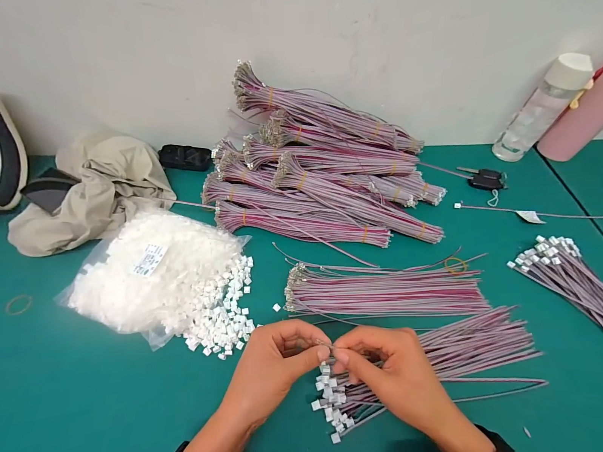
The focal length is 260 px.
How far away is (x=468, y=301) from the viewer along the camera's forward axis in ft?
1.297

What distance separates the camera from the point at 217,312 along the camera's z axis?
0.382 meters

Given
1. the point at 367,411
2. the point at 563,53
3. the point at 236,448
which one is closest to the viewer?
the point at 236,448

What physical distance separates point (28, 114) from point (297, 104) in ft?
1.684

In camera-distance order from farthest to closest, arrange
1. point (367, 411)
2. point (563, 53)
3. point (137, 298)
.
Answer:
point (563, 53) > point (137, 298) > point (367, 411)

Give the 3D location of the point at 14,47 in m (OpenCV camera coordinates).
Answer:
(-0.442, -0.274, 0.407)

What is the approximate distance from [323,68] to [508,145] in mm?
423

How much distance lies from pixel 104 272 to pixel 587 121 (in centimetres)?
87.2

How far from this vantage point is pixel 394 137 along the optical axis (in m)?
0.494

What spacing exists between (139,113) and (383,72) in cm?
46.0

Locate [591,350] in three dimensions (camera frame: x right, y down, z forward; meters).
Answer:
(0.414, 0.178, 0.378)

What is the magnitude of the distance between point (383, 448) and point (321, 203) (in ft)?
1.083

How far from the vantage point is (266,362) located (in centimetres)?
26.8

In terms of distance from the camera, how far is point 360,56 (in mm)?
439

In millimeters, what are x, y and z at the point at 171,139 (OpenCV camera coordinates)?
(-268, -179, 547)

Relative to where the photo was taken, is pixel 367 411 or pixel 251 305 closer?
pixel 367 411

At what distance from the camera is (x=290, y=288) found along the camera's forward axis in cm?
38.9

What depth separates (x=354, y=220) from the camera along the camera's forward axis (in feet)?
1.437

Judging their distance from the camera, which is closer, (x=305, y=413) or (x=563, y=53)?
(x=305, y=413)

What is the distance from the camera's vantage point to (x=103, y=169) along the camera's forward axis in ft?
1.456

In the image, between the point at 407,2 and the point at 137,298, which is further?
the point at 407,2

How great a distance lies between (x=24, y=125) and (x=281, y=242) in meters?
0.547

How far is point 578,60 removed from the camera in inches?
16.48
